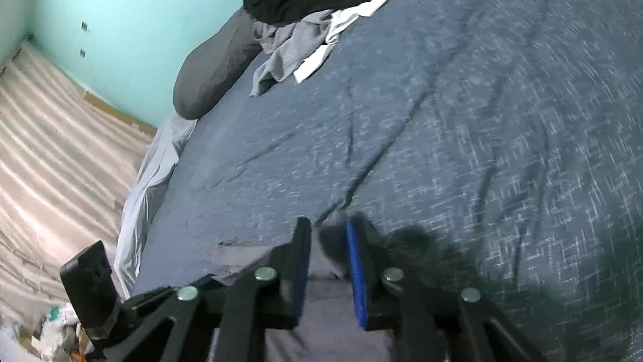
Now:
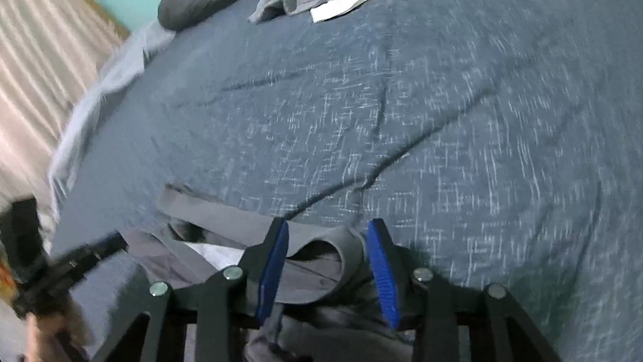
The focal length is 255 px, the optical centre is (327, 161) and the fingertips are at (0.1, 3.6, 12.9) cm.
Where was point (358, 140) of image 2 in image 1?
[337, 172]
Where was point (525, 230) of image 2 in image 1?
[469, 199]
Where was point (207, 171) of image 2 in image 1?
[246, 228]
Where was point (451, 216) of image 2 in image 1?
[407, 207]
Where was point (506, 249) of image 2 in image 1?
[456, 220]
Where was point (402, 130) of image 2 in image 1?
[365, 154]
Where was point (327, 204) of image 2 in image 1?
[324, 225]
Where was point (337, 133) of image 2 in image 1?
[324, 171]
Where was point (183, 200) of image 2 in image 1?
[233, 251]
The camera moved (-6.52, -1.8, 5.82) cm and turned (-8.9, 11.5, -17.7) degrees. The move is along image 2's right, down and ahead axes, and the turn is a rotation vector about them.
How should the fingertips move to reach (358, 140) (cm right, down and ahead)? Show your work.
Match in image 1: (337, 172)
Lens distortion: small
Without the rotation = (337, 172) rotated by (8.9, -11.5, 17.7) degrees = (288, 127)
Shift in x = 288 - 358 = -70 px
Pixels from centre = 288 - 327 = -39 px
Depth = (focal length * move right - pixels from centre * move ahead) / shift = (255 * (-6.52) - (-39) * 5.82) / (-70) = (-1662.6 - (-226.98)) / (-70) = -1435.62 / (-70) = 20.5 cm
Right of the camera = (x - centre x) * depth / focal length = (358 - 327) * 20.5 / 255 = 2.5 cm
Down from the camera = (y - centre y) * depth / focal length = (140 - 161) * 20.5 / 255 = -1.7 cm
Offset = (right, down, depth) - fingertips = (2.5, -1.7, 20.5) - (0.1, 3.6, 12.9) = (2.4, -5.3, 7.6) cm
Is that point where the fingertips would close? no
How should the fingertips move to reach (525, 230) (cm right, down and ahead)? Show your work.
Match in image 1: (469, 199)
Lens distortion: too large to triangulate
Depth ~ 12.0 cm
Right of the camera ~ 12.4 cm
Down from the camera ~ 4.3 cm
Offset = (right, down, depth) - fingertips = (12.4, 4.3, 12.0) - (0.1, 3.6, 12.9) = (12.3, 0.7, -0.9) cm
Is that point where the fingertips would close? no
